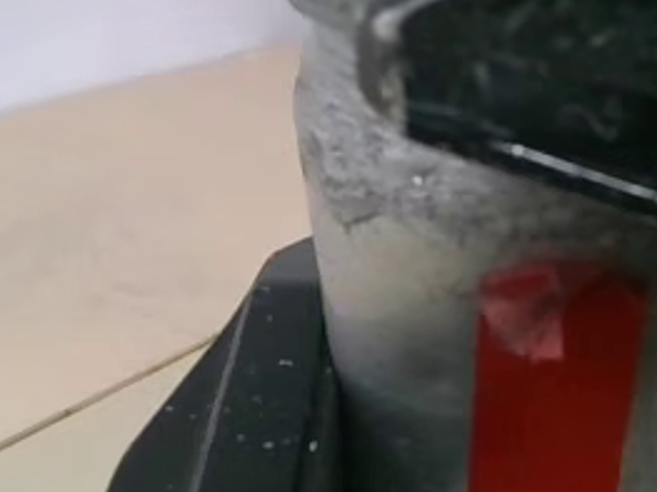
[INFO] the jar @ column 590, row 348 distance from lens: 2.2 inches
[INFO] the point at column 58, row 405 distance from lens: 13.3 inches
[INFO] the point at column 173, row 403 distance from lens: 2.8 inches
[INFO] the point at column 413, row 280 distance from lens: 2.4 inches
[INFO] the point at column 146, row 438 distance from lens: 2.7 inches
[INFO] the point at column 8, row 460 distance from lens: 12.2 inches
